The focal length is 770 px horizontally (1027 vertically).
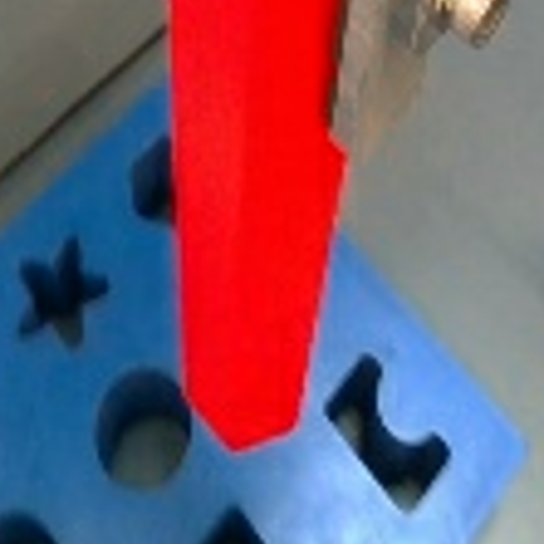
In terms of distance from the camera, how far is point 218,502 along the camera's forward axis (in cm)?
33.1

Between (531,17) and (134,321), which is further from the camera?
(531,17)

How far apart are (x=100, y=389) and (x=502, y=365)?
0.208 metres

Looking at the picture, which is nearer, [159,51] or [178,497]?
[178,497]

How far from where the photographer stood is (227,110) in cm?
14.1

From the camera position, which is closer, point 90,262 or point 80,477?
point 80,477

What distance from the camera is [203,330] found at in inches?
8.05

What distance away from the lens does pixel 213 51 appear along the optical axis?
136 mm

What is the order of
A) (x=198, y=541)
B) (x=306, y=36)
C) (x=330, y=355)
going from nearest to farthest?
1. (x=306, y=36)
2. (x=198, y=541)
3. (x=330, y=355)

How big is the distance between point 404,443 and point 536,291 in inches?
5.06

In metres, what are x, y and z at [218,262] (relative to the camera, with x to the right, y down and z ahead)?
(-0.013, -0.002, 0.177)

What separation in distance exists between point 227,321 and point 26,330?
0.207m

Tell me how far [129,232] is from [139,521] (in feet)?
0.345

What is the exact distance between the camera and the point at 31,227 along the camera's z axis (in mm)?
374

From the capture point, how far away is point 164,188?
431mm

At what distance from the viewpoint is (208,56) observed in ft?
0.453

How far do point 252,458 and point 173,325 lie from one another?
5.9 centimetres

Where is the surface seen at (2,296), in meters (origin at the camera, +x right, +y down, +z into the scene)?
(-0.128, 0.009, 0.360)

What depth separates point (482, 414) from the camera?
0.351 metres

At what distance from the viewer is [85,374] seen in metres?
0.348

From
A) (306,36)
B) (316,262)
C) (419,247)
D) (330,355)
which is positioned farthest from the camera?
(419,247)

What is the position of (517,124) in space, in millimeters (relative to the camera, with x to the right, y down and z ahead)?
(147, -67, 468)

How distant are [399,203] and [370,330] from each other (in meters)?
0.100
